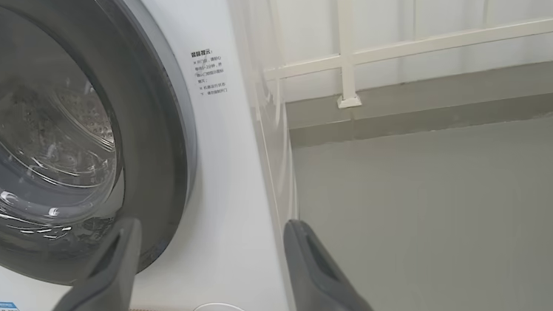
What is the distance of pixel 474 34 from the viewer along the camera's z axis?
126.4cm

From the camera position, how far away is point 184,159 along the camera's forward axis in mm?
365

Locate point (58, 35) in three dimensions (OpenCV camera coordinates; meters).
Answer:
(-0.212, -0.120, 0.336)

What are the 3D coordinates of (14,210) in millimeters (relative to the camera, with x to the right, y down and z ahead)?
(-395, 79, 482)

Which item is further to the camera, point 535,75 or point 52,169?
point 535,75

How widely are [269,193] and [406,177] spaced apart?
67.1 centimetres

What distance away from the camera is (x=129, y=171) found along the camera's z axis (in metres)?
0.400

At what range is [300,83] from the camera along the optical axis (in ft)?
4.561

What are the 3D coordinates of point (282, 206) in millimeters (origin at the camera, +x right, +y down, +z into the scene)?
(5, 73, 531)

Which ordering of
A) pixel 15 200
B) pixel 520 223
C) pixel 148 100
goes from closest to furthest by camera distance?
pixel 148 100, pixel 15 200, pixel 520 223

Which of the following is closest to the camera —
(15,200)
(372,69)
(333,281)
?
(333,281)

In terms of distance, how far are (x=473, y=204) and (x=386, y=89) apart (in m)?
0.624

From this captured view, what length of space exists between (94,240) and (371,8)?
1130mm

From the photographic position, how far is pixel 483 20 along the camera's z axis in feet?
4.125

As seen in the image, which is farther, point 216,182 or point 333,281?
point 216,182

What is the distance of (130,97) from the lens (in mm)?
347

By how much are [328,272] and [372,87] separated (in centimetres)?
142.7

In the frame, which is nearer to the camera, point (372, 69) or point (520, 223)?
point (520, 223)

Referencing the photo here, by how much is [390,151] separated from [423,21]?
42.4cm

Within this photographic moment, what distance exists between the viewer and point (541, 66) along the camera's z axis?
4.465ft

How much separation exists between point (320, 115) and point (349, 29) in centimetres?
27.2

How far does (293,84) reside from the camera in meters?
1.385

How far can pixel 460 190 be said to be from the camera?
3.111 ft
